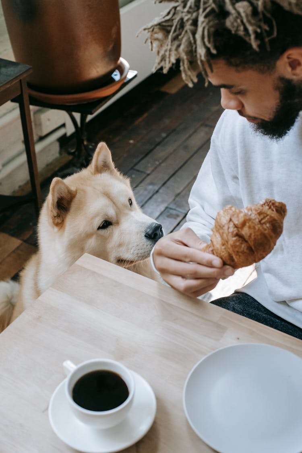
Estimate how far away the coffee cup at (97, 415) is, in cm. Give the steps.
Opposite edges: (64, 391), (134, 391)
Physical size ≈ 10.2 cm
Size in the image = 134 - 64 = 70 px
Focal length ≈ 470 px
Depth = focal length * physical size / size in the image = 470 * 10.2 / 70 = 68.5 cm
